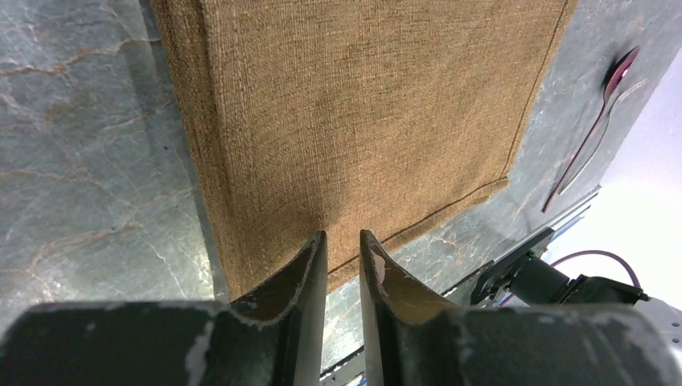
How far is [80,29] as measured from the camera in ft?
0.282

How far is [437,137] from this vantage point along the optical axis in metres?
0.203

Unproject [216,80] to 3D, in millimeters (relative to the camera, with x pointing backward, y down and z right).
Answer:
(-104, -34, -39)

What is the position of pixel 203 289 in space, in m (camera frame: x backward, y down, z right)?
(-0.155, 0.043, -0.064)

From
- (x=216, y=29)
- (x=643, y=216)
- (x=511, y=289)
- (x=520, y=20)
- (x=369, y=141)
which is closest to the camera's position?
(x=216, y=29)

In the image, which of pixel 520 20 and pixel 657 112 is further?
pixel 657 112

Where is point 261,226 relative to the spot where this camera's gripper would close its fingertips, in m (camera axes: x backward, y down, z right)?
(0.002, -0.005, -0.034)

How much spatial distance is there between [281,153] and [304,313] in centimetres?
7.8

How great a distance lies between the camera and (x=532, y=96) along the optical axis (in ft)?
0.827

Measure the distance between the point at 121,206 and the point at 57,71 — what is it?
0.145 feet

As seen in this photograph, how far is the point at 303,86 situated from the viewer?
127mm

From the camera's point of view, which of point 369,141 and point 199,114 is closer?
point 199,114

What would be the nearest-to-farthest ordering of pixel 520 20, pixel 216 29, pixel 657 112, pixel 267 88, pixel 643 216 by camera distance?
pixel 216 29
pixel 267 88
pixel 520 20
pixel 657 112
pixel 643 216

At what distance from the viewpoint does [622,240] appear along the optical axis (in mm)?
648

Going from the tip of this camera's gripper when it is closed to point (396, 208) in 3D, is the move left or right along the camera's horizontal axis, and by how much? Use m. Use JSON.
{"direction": "right", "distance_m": 0.033}

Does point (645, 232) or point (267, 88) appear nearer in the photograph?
point (267, 88)

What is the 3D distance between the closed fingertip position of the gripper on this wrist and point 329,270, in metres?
0.057

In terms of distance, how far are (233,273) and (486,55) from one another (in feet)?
0.572

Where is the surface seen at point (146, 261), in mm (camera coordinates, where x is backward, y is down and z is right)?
(-130, 26, -75)

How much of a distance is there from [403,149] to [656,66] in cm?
49.5

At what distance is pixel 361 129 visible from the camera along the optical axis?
0.521ft

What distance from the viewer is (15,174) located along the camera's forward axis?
0.092m

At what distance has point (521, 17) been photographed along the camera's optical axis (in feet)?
0.642

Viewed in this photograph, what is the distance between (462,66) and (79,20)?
0.163 m

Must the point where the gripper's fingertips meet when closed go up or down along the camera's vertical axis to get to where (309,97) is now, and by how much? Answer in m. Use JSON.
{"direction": "up", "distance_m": 0.055}

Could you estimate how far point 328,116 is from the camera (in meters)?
0.142
